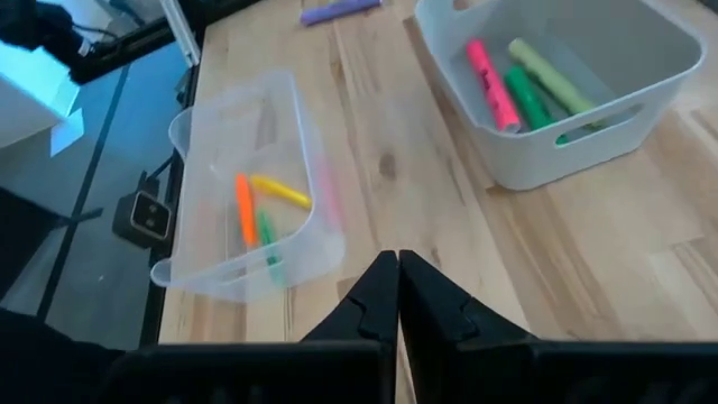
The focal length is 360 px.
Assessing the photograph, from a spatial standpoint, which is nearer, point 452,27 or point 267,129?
point 452,27

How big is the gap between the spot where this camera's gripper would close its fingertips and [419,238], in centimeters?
20.2

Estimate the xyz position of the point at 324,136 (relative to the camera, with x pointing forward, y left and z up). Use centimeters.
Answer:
(40.7, 4.4, 7.5)

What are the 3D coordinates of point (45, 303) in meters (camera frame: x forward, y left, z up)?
(1.703, 1.507, -0.473)

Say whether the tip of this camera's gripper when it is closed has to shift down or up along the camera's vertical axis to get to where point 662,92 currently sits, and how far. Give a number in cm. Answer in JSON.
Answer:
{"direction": "up", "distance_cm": 8.8}

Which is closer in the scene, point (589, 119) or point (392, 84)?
point (589, 119)

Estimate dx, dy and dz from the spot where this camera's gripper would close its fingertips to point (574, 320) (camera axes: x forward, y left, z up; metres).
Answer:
(0.130, -0.129, -0.059)

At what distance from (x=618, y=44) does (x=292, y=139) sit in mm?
319

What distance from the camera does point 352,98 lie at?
0.424 metres

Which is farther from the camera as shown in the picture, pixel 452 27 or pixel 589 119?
pixel 452 27

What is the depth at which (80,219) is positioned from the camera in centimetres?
196.2

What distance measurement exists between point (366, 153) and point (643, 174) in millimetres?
234

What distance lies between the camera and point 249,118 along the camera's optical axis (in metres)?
0.467

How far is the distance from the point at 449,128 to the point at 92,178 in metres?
2.455

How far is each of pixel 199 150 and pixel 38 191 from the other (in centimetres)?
256.6

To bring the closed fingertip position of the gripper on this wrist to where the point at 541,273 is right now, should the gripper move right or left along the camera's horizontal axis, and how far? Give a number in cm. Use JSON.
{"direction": "right", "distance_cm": 11.7}

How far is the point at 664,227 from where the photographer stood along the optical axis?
0.250m

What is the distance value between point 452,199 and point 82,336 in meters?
1.842

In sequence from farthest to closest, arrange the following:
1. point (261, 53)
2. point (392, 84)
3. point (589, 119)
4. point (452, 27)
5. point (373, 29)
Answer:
point (261, 53) > point (373, 29) > point (392, 84) > point (452, 27) > point (589, 119)

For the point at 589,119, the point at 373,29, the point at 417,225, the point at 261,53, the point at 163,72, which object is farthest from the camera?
the point at 163,72

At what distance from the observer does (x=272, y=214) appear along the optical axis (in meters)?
0.372

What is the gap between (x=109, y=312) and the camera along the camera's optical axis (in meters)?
1.537

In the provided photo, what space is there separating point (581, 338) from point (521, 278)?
5.2 cm

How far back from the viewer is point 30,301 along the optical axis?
5.720ft

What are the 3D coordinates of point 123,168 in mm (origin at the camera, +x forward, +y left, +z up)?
(2072, 1379, 199)

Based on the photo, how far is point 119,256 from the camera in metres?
1.699

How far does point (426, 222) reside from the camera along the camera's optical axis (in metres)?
0.312
